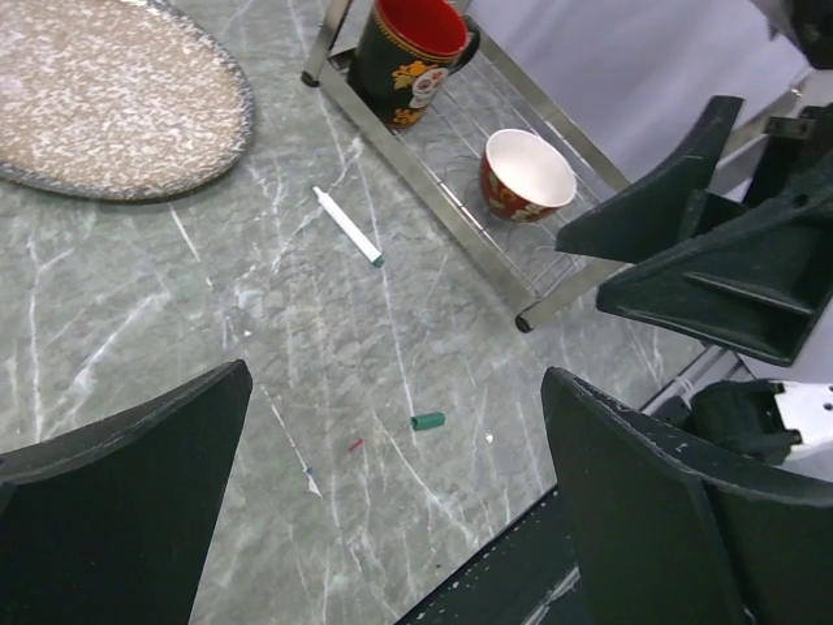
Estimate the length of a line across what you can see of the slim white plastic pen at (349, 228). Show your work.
Physical size ≈ 10.8 cm
Opposite edges: (313, 187), (382, 265)
Size in pixels = √((382 - 313)² + (265 - 187)²) = 104 px
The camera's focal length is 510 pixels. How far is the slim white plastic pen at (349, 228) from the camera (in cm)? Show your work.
Depth = focal length · physical size / size in pixels = 510 · 10.8 / 104 = 53.0 cm
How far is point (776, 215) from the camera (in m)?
0.191
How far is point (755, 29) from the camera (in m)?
0.620
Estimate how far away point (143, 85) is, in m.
0.484
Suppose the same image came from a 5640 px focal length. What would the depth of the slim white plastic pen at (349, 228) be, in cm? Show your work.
Depth = focal length · physical size / size in pixels = 5640 · 10.8 / 104 = 585.7 cm
